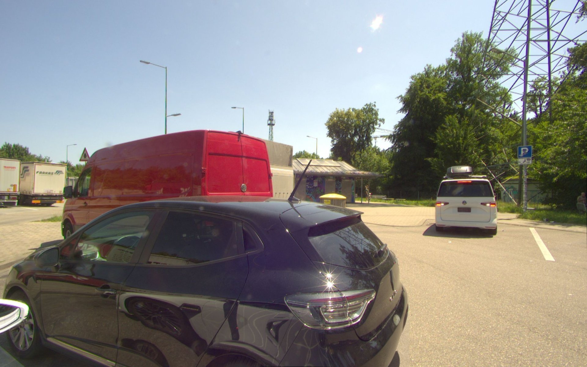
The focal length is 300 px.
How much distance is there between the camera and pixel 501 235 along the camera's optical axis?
10.1 metres

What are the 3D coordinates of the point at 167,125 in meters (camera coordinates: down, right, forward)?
(-5.52, -11.50, 27.20)

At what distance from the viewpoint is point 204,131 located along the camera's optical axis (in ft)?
16.4

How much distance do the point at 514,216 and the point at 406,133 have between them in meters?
34.3

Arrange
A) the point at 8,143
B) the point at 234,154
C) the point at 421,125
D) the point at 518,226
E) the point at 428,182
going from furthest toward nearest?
the point at 8,143
the point at 421,125
the point at 428,182
the point at 518,226
the point at 234,154

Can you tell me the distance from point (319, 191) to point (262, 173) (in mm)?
23925

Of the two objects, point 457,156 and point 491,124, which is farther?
point 491,124

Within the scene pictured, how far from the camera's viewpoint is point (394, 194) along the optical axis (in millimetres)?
59099

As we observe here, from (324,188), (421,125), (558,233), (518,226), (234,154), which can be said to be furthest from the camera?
(421,125)

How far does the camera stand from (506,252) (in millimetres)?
7307

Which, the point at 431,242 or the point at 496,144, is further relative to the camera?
the point at 496,144

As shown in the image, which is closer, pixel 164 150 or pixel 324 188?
pixel 164 150

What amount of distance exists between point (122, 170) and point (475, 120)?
55.9m

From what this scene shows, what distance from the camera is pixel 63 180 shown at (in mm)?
28947

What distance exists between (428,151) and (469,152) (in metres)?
20.7

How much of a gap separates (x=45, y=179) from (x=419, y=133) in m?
48.9

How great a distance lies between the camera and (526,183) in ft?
115

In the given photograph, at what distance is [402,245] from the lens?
8287 mm

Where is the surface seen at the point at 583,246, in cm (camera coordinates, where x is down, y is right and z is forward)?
(149, 785, 814)

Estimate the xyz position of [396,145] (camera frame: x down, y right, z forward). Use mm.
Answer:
(-7688, 18776, 55030)

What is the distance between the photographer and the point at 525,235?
10.1 m

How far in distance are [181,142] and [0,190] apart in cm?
2921

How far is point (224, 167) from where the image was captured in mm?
5216
